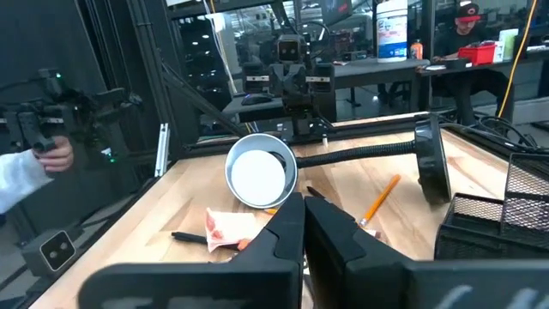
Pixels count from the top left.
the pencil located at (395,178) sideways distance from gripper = right by 7.7 inches
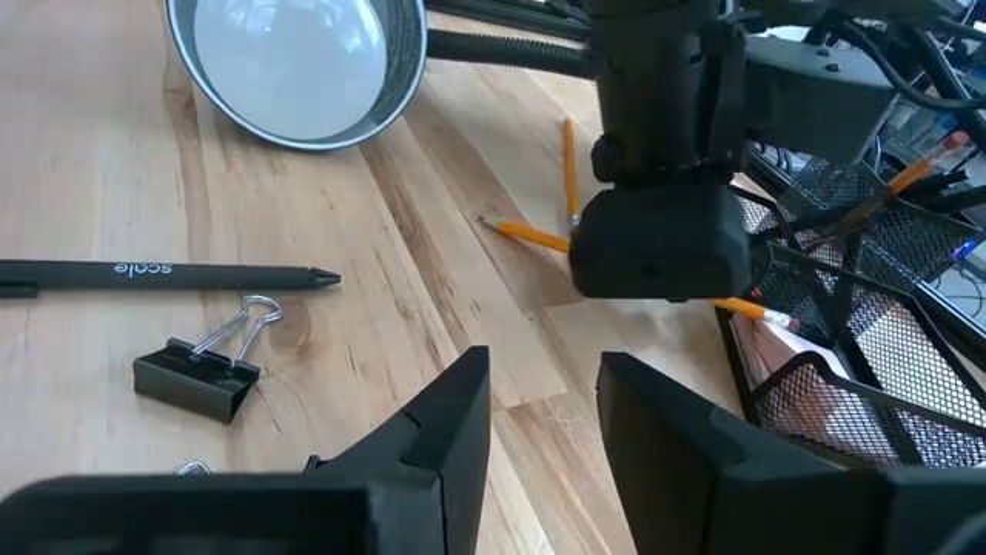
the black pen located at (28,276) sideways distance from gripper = left by 6.9 inches
